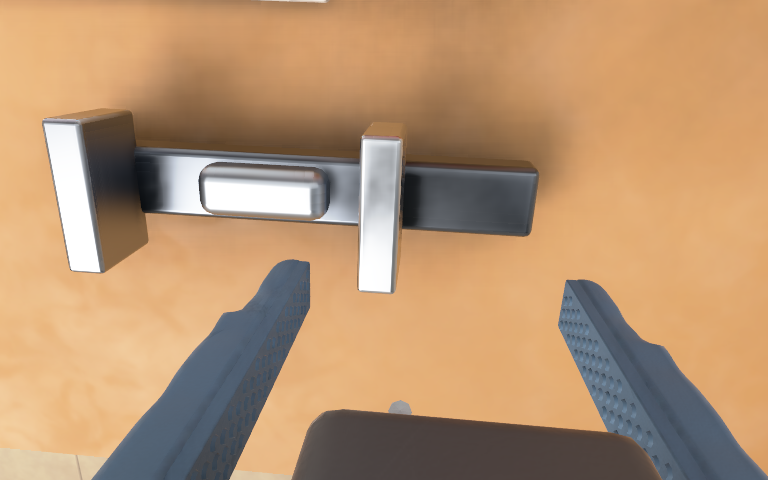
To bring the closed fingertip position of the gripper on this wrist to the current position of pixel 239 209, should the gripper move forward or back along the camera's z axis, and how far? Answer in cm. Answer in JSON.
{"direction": "forward", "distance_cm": 2.9}

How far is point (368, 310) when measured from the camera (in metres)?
0.252

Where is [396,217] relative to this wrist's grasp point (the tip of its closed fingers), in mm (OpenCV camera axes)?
(-12, -25, 5)

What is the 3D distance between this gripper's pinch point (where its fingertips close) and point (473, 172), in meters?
0.054

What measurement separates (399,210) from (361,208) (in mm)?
13

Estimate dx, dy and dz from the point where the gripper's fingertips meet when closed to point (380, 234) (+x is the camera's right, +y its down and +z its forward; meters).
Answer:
(-0.017, -0.019, 0.007)

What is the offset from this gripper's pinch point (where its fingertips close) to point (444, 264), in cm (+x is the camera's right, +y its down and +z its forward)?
(1.2, -0.6, 7.4)

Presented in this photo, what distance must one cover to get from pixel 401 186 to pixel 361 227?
19 mm

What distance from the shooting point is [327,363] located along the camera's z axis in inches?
10.43

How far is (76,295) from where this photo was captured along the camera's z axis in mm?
263

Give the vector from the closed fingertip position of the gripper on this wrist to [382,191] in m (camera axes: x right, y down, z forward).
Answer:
(-0.017, -0.033, 0.002)

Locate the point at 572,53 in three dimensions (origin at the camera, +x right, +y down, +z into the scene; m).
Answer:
(0.075, -0.074, 0.205)

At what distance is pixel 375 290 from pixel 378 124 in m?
0.060

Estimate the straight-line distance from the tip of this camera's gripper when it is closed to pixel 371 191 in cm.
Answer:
3.9

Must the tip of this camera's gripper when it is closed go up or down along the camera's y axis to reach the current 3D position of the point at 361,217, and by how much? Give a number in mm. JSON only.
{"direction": "up", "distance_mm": 25}

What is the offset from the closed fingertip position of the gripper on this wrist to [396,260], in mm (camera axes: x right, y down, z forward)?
(-12, -10, 11)

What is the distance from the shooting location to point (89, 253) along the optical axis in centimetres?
18.6

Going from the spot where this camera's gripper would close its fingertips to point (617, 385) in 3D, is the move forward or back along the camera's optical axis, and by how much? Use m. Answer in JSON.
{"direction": "back", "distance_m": 0.053}

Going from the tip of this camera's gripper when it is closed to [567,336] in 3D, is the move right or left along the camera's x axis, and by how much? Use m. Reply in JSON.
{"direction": "right", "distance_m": 0.038}

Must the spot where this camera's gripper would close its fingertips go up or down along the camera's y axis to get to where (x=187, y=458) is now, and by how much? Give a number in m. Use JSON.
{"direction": "down", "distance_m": 0.019}
